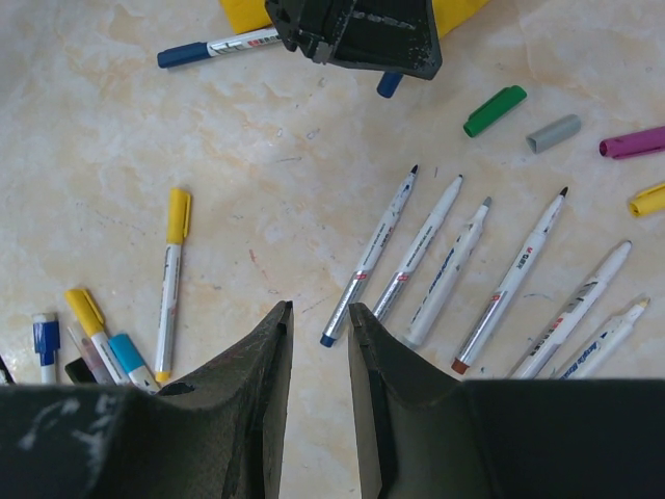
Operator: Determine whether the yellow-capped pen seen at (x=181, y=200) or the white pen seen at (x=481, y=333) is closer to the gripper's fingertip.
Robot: The white pen
